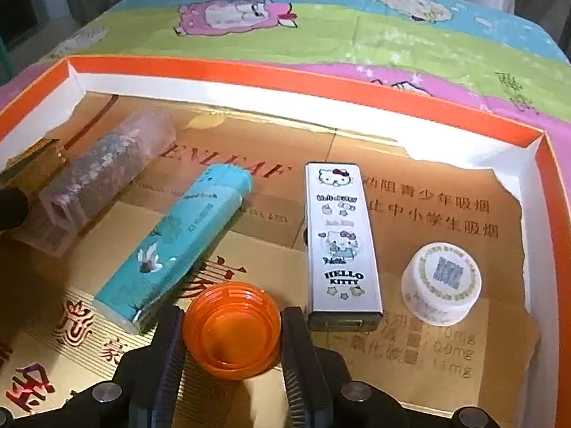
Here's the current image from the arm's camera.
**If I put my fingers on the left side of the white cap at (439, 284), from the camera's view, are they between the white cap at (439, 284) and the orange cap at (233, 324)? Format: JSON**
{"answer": "yes"}

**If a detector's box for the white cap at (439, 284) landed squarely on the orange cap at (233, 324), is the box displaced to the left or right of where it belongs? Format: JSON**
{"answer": "left"}

